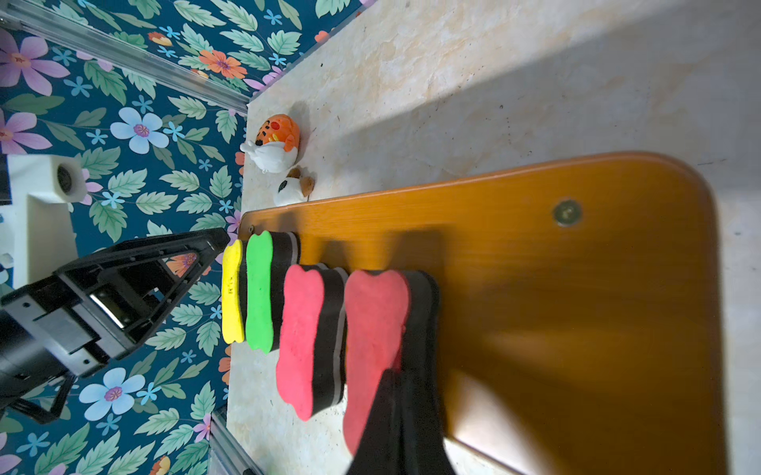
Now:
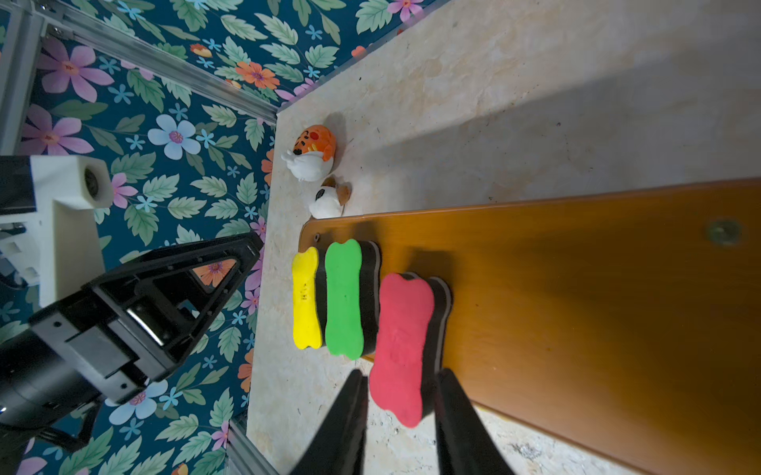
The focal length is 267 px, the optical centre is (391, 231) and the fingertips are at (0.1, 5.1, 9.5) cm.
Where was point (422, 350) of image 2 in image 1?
[314, 342]
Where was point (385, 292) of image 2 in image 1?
[288, 284]
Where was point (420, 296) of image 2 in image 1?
[314, 287]
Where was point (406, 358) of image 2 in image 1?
[302, 351]
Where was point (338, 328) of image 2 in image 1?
[254, 322]
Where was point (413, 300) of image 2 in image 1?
[309, 291]
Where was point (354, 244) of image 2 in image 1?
[267, 236]
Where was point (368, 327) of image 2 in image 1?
[279, 320]
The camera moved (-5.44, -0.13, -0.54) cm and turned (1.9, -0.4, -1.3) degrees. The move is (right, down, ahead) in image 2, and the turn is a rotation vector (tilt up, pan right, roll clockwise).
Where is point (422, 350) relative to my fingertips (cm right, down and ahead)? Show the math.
Match in image 1: (314, 342)
Lens distortion: small
Without the rotation = (314, 342) rotated by (-1.9, 0.4, 1.3) degrees = (312, 351)
Shift in x = 312 - 422 = -110 px
Pixels from centre = 312 - 391 = -79 px
Depth = (focal length * move right - pixels from centre * move ahead) / shift = (267 * (-5.44) - (-79) * (-0.54)) / (-110) = (-1452.48 - 42.66) / (-110) = -1495.14 / (-110) = 13.6 cm
Right of the camera: about 1.6 cm
Down from the camera: about 5.6 cm
Offset = (right, down, depth) - fingertips = (1.6, 5.6, 13.6) - (0.1, 5.1, 9.5) = (1.5, 0.5, 4.1) cm
Between the fingers? no
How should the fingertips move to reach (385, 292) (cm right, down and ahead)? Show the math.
Match in image 1: (288, 284)
Lens distortion: small
Without the rotation = (288, 284) rotated by (-1.9, 0.4, 1.3) degrees = (288, 291)
Shift in x = 288 - 385 = -97 px
Pixels from centre = 288 - 391 = -103 px
Depth = (focal length * move right - pixels from centre * move ahead) / shift = (267 * (-5.44) - (-103) * (-0.54)) / (-97) = (-1452.48 - 55.62) / (-97) = -1508.1 / (-97) = 15.5 cm
Right of the camera: about -0.4 cm
Down from the camera: about 3.3 cm
Offset = (right, down, depth) - fingertips = (-0.4, 3.3, 15.5) - (0.1, 5.1, 9.5) = (-0.5, -1.8, 6.0) cm
Between the fingers? no
